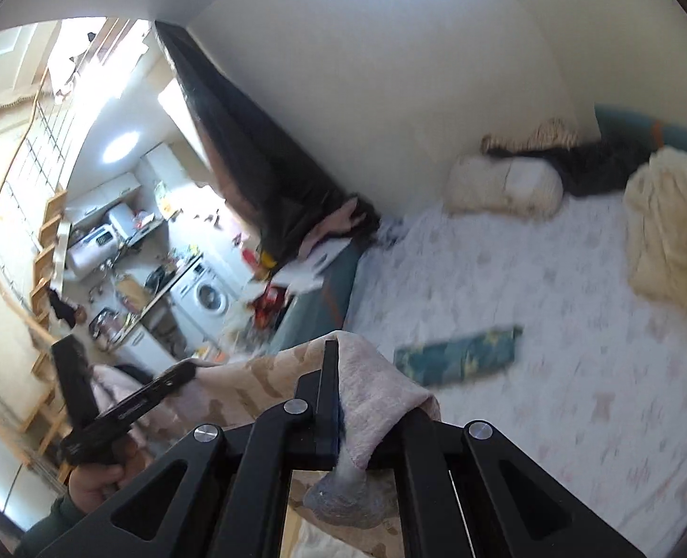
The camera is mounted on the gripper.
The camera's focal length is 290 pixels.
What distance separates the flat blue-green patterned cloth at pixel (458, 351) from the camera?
61 cm
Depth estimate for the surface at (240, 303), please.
116 cm
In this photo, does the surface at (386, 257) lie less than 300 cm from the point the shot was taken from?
Yep
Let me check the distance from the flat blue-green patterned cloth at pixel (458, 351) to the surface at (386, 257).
69 cm
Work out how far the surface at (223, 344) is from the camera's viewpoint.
109 cm
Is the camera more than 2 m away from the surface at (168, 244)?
Yep
